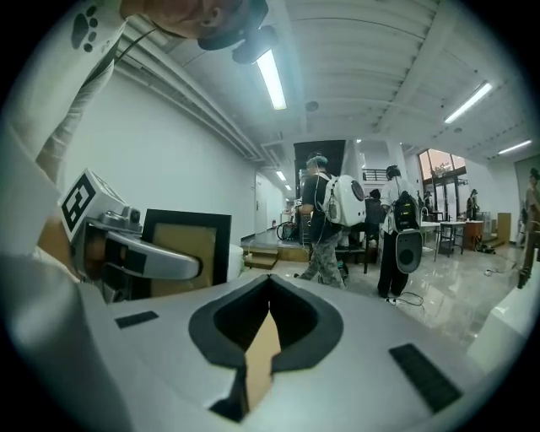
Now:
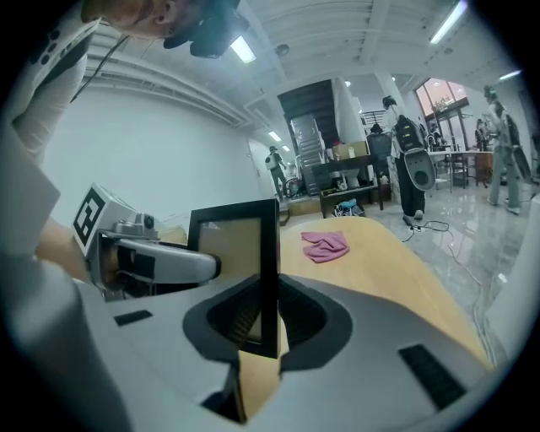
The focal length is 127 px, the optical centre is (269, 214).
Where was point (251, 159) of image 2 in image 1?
[254, 192]
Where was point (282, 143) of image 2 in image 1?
[285, 182]
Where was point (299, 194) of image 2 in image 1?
[290, 238]
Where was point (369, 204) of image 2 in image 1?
[355, 264]
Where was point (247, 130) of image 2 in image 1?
[258, 164]
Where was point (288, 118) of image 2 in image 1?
[297, 165]
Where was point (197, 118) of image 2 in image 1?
[215, 143]
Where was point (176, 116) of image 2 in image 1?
[197, 136]
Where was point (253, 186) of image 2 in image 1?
[250, 217]
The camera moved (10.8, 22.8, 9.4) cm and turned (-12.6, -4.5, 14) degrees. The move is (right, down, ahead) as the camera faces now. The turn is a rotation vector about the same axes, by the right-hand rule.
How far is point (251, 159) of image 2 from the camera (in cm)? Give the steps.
Same point in image 1: (254, 192)
Lens distortion: small
Corrected for the turn = (254, 192) rotated by (12.6, 4.5, -14) degrees = (255, 166)
Disparity in y = 166 - 159 = 7 px, too small to triangulate
Depth ~ 355.8 cm
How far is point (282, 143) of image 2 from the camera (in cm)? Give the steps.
Same point in image 1: (285, 182)
Lens distortion: small
Corrected for the turn = (285, 182) rotated by (12.6, 4.5, -14) degrees = (284, 145)
Disparity in x = 284 - 282 = 2 px, too small to triangulate
Depth ~ 501.2 cm
